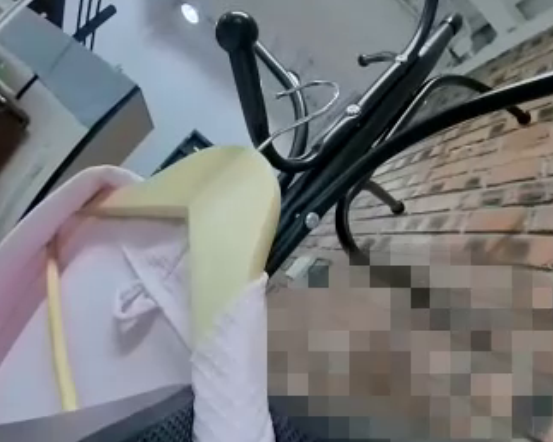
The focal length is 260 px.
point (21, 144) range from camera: 161.6 cm
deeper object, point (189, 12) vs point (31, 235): point (189, 12)
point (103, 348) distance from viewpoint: 11.4 cm
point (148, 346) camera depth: 11.0 cm
